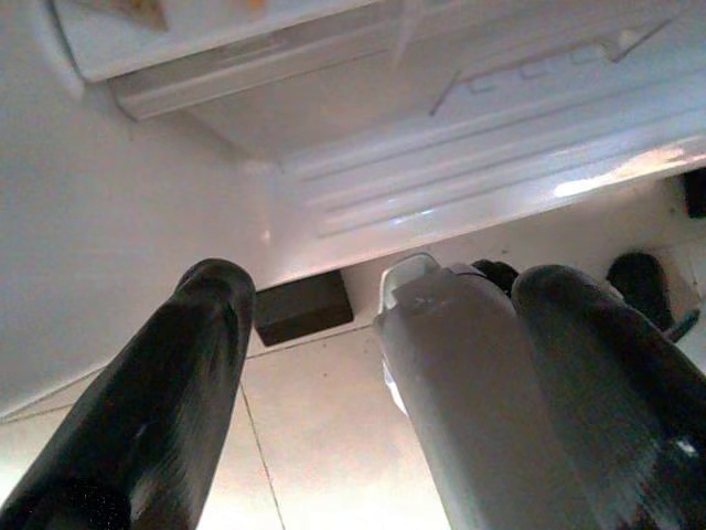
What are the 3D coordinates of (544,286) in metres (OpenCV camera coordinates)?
(0.039, 0.004, 0.093)

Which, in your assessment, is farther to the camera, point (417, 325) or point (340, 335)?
point (340, 335)

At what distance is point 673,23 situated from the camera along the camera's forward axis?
0.31 metres

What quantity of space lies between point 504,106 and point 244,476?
1.723ft

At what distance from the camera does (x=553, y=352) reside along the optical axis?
0.285ft

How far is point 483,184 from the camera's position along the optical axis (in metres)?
0.39

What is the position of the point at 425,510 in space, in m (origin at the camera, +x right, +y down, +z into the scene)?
(0.086, 0.313, 0.574)

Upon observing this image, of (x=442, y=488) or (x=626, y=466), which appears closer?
(x=626, y=466)

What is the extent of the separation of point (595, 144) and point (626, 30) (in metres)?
0.10

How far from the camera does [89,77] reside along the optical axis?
13.6 cm

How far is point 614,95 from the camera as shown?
0.38 metres

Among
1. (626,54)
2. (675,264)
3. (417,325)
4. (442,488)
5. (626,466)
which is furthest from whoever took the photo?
(675,264)

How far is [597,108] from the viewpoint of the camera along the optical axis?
0.38 meters

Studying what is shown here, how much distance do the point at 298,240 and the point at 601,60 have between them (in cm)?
28.8

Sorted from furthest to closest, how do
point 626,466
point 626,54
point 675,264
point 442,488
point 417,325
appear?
point 675,264
point 626,54
point 417,325
point 442,488
point 626,466

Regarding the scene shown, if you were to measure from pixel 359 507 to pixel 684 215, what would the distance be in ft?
1.71

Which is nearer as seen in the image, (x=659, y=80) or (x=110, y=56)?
(x=110, y=56)

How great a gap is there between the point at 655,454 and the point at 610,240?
0.51 metres

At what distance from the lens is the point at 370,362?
1.831 feet

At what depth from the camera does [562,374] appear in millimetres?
84

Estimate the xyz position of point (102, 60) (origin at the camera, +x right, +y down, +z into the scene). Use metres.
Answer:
(-0.076, -0.061, 0.133)

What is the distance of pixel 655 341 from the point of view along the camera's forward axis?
69 millimetres
